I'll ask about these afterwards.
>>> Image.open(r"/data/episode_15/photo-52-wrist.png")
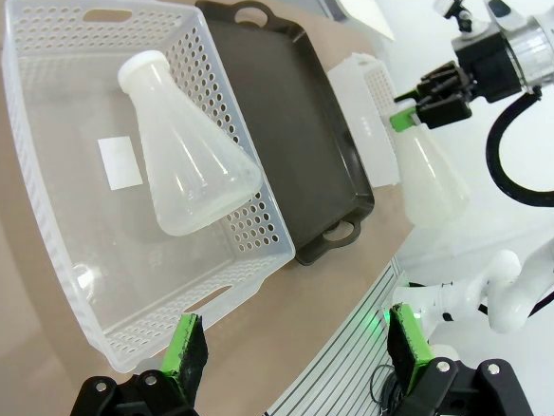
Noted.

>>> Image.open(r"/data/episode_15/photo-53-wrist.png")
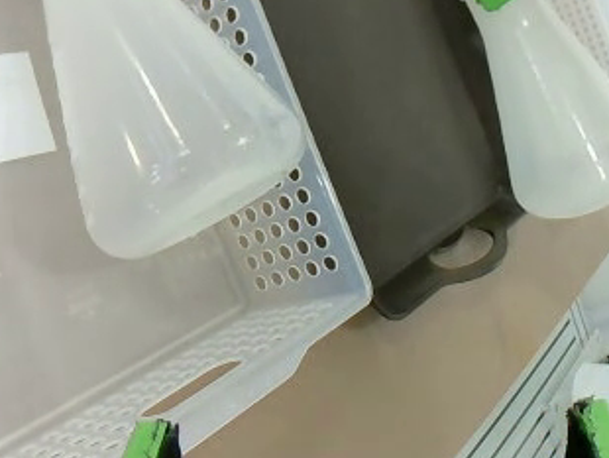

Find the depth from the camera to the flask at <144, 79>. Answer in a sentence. It's roughly 0.279 meters from the lens.
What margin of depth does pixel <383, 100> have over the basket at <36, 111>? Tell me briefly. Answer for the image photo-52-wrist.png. By about 0.576 meters.
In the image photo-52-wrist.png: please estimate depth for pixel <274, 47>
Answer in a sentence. I'd estimate 0.555 meters.
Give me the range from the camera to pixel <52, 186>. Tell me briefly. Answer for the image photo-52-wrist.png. About 0.247 meters from the camera.
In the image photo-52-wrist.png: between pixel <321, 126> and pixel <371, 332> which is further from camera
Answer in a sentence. Pixel <371, 332>, it's more distant.
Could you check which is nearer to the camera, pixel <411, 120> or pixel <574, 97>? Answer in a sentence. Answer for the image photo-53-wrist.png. Pixel <574, 97> is closest.
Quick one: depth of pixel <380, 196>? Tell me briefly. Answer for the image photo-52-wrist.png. Maybe 0.739 meters.
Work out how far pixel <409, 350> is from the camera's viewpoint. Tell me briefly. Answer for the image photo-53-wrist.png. Around 0.488 meters.
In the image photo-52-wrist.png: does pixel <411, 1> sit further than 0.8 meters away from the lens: Yes
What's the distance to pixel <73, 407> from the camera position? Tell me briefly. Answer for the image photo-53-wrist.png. Depth: 0.298 meters.
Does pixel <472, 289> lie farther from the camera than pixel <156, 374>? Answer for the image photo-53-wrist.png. Yes
